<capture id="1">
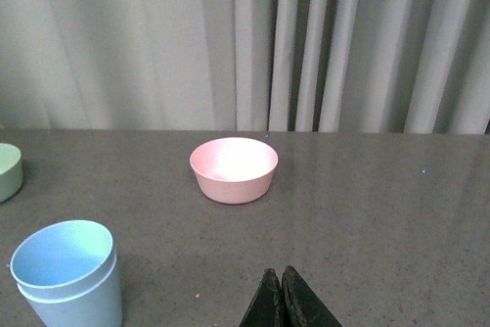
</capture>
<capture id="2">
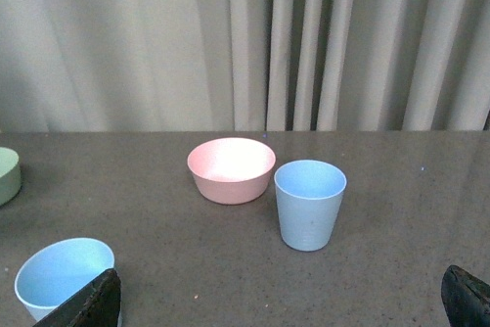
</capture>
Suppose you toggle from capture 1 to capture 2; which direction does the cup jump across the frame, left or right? right
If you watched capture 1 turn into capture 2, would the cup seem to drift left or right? right
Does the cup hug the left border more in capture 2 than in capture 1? no
